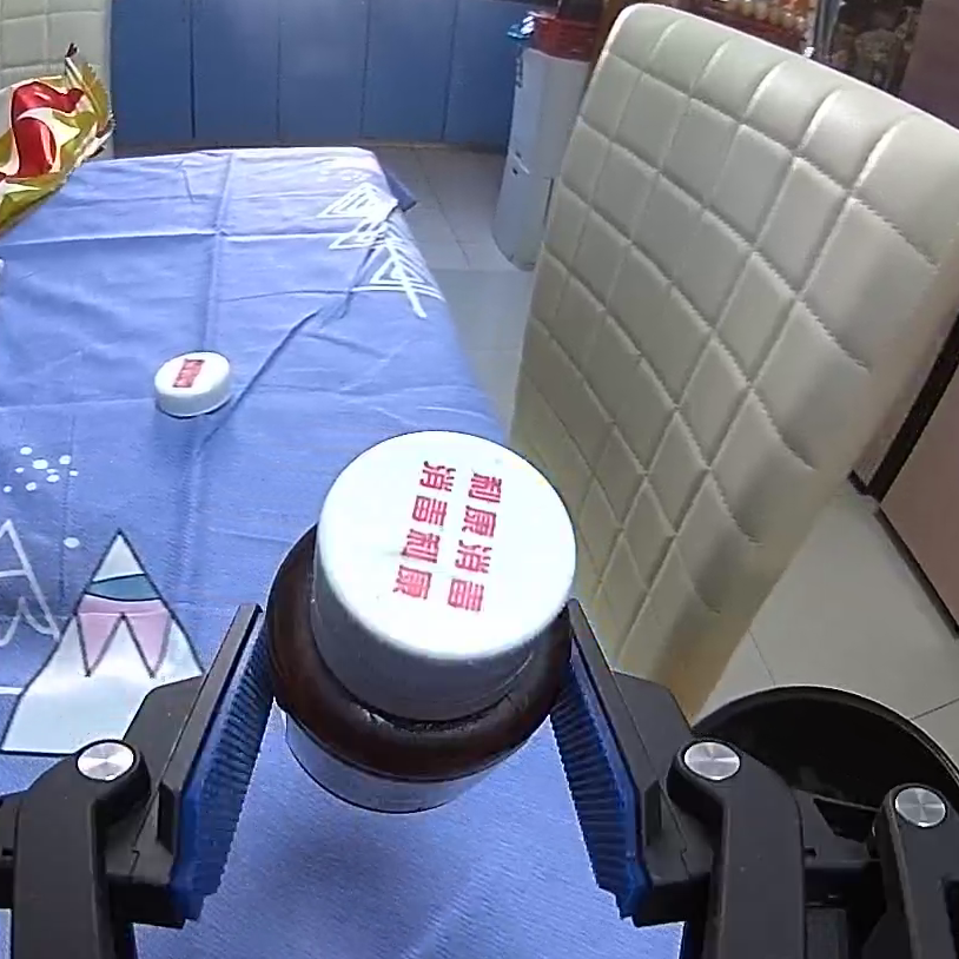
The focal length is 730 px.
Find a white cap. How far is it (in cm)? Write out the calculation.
Position in the image: (192, 383)
Edge pixels: (154, 389), (232, 380)
Span in the image = sqrt((232 - 154)^2 + (389 - 380)^2) = 79 px
Real span: about 4.0 cm
Depth = focal length * real span / span in the image = 730 * 4.0 / 79 = 37.0 cm
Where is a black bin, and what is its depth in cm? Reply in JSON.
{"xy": [834, 758], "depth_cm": 34.1}
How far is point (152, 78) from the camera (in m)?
2.71
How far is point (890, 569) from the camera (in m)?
1.35
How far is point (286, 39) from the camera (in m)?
2.72
